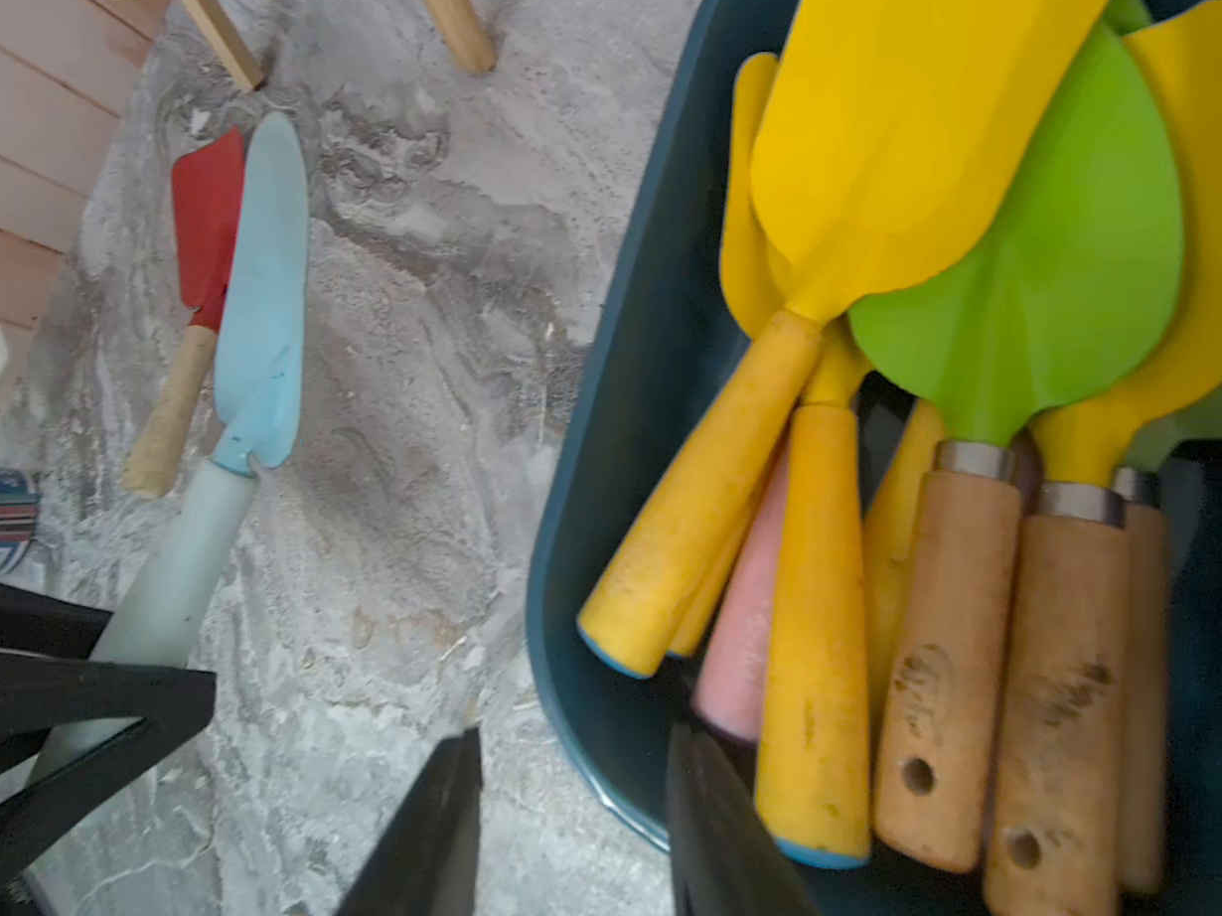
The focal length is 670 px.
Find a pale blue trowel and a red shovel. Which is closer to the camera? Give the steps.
Pale blue trowel: at (150, 633), depth ≈ 18.9 cm
Red shovel: at (211, 173), depth ≈ 39.3 cm
Compare the depths: 18.9 < 39.3
Closer: pale blue trowel
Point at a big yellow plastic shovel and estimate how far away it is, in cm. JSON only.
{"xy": [946, 20], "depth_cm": 16.9}
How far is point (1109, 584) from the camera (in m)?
0.143
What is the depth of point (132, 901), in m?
0.322
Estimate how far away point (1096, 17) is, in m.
0.148
